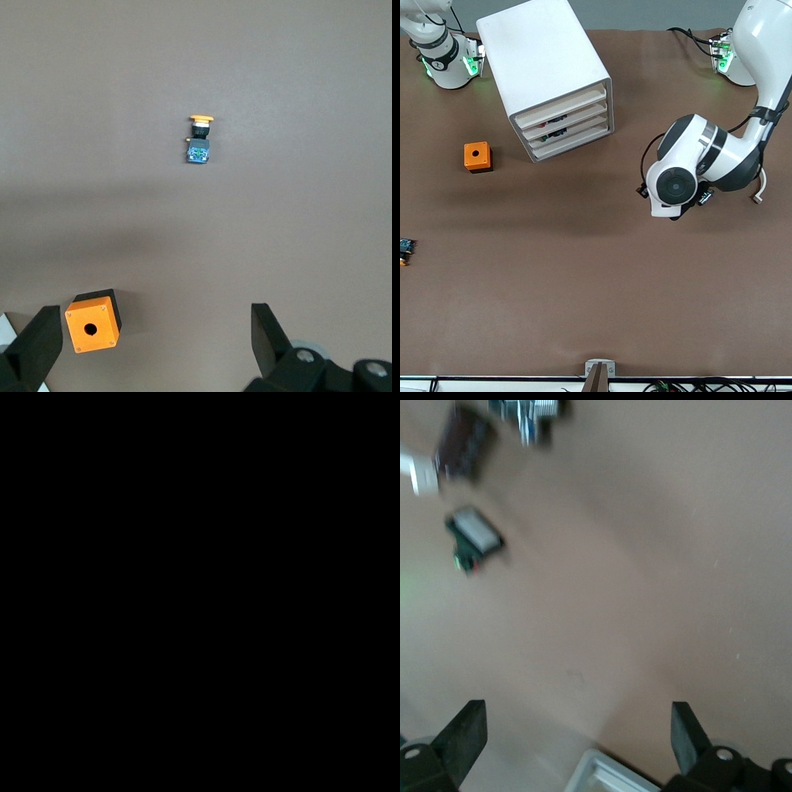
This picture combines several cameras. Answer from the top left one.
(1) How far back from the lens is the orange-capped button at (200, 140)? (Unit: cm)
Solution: Approx. 52.8 centimetres.
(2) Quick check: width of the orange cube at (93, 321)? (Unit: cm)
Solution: Approx. 8.5 centimetres.
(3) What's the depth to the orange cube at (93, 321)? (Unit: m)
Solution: Approx. 0.538 metres.
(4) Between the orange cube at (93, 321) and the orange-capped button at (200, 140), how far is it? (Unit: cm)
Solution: Approx. 34.8 centimetres.
